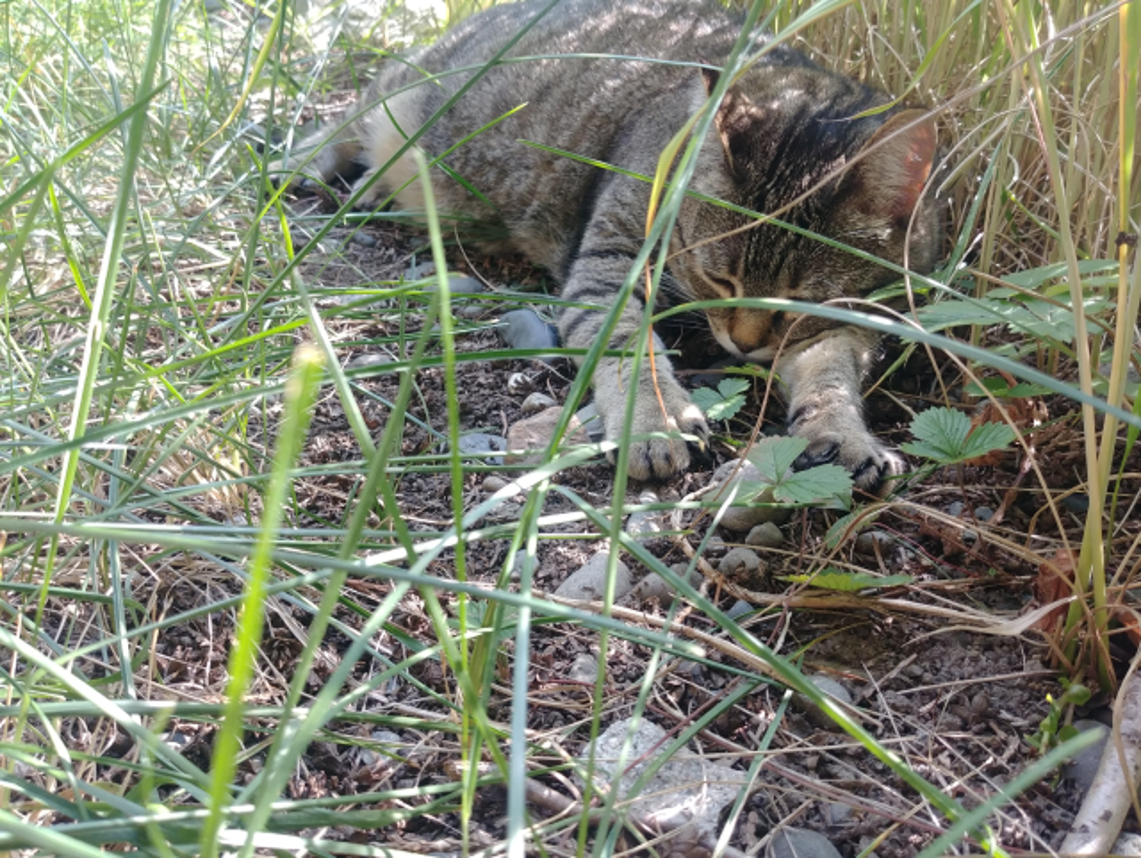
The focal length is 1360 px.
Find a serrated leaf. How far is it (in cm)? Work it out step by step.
Pixel: (849, 580)
Opposite edges: (783, 578), (913, 580)
Apparent size = sqrt((913 - 783)**2 + (580 - 578)**2) = 130 px
Actual size ~ 3.9 cm
Distance = focal length * actual size / apparent size = 1360 * 3.9 / 130 = 40.8 cm
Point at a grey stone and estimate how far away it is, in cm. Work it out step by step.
Pixel: (669, 785)
Opposite edges: (596, 741), (719, 812)
Apparent size = sqrt((719 - 596)**2 + (812 - 741)**2) = 142 px
Actual size ~ 3.9 cm
Distance = focal length * actual size / apparent size = 1360 * 3.9 / 142 = 37.4 cm
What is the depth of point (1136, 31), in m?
0.353
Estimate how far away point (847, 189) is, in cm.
54.9
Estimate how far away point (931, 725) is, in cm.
39.3
